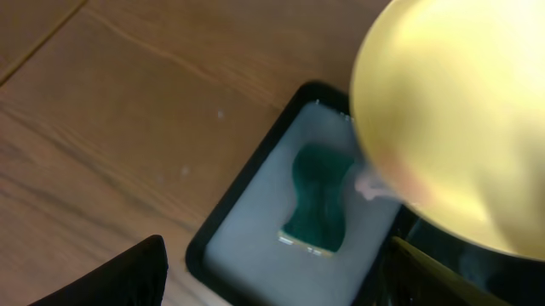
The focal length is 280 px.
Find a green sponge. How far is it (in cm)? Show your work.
Pixel: (312, 229)
Edge pixels: (308, 250), (328, 148)
Apparent size = √((328 − 308)² + (250 − 148)²) = 104 px
Physical size ≈ 11.7 cm
Depth = focal length × physical size ÷ apparent size = 280 × 11.7 ÷ 104 = 31.5 cm
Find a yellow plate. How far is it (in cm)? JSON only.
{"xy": [432, 120], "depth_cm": 21.1}
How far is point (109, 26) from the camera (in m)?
0.440
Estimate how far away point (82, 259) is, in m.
0.323
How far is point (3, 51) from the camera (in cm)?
42.9
